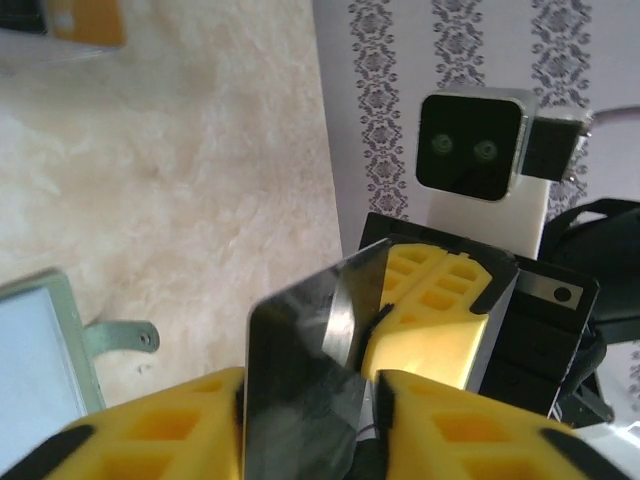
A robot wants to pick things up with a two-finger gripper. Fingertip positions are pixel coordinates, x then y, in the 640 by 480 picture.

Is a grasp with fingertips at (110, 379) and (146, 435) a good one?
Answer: No

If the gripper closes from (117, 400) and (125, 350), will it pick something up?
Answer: No

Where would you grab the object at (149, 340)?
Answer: [[123, 360], [124, 309]]

